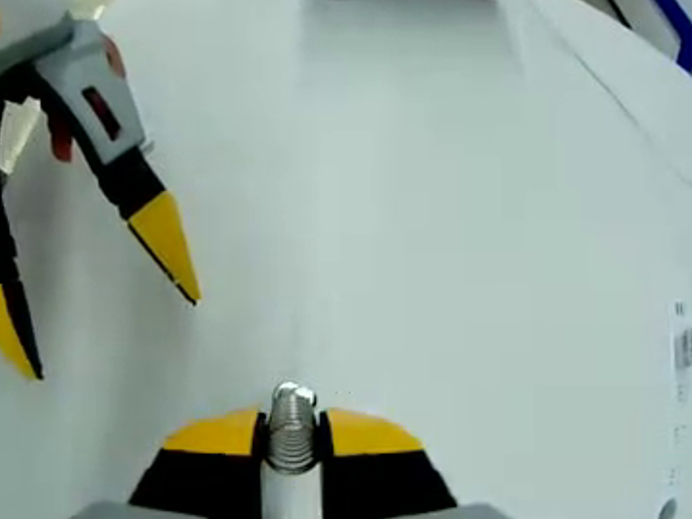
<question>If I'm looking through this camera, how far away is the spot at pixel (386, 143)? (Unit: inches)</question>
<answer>The depth is 11.1 inches.</answer>
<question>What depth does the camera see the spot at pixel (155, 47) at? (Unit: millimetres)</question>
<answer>266 millimetres.</answer>
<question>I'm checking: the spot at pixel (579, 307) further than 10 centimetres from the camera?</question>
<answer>Yes</answer>
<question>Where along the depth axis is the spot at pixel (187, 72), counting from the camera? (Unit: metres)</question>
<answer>Somewhere near 0.264 metres.</answer>
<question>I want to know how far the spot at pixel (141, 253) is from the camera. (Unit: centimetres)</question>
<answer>It's about 21.8 centimetres away.</answer>
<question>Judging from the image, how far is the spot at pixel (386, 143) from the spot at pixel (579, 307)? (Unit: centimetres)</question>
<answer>About 19.5 centimetres.</answer>
